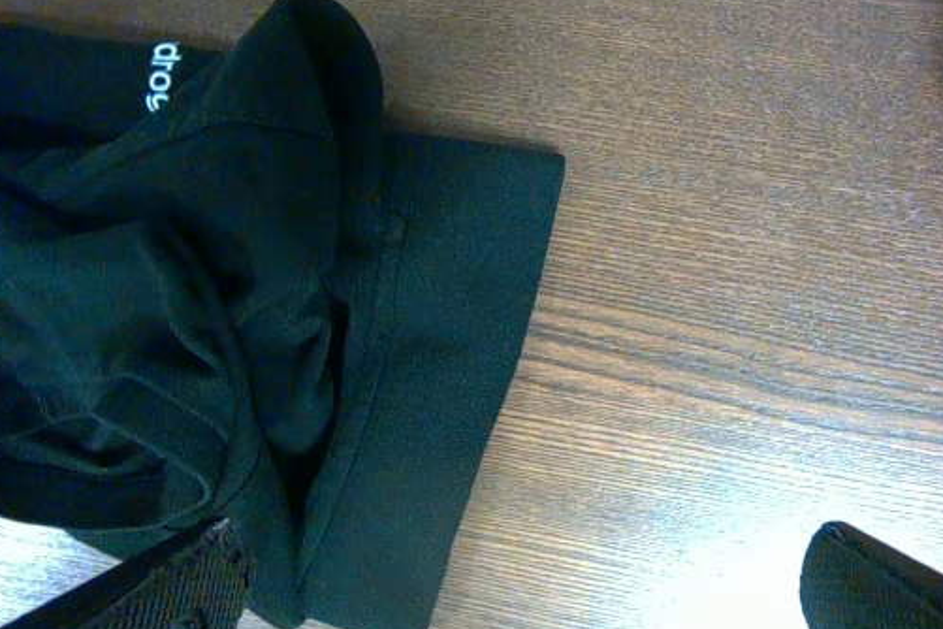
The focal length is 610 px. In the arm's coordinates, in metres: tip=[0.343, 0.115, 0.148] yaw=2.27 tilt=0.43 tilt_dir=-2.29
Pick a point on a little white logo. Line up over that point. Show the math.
Little white logo: pixel (166, 55)
Spot straight below the gripper: (550, 413)
Gap right in the picture ≈ -0.156 m
Gap up in the picture ≈ 0.143 m
Picture right, in the arm's axes = (cos(yaw), sin(yaw)) = (cos(2.27), sin(2.27)) = (-0.644, 0.765)
Picture up, in the arm's axes = (-sin(yaw), cos(yaw)) = (-0.765, -0.644)
Move = gap right × picture right + gap up × picture up = -0.156 × (-0.644, 0.765) + 0.143 × (-0.765, -0.644) = (-0.009, -0.211) m
New position = tip + move = (0.343, 0.115) + (-0.009, -0.211) = (0.334, -0.096) m
Length of the move = √((-0.009)² + (-0.211)²) = 0.211 m
Lined up before the move (within 0.02 m)? 0.211 ≥ 0.02, so no
